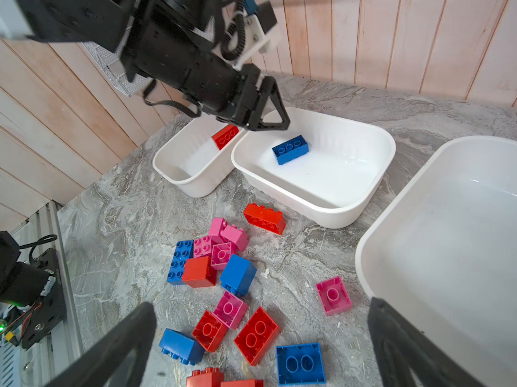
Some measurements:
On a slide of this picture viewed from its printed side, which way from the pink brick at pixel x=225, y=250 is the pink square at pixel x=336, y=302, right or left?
Right.
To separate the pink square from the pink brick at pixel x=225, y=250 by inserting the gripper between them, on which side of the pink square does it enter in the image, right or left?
Left.
